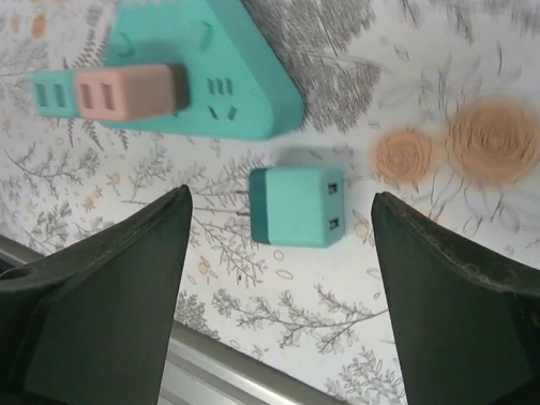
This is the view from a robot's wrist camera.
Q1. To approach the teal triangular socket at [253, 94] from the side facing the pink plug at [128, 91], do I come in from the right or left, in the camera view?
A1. left

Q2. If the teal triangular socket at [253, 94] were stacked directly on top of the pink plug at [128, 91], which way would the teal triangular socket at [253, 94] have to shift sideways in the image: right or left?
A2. left

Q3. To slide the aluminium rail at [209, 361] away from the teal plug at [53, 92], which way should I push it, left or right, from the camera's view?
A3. right

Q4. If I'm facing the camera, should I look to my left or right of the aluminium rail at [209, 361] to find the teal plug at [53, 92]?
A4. right

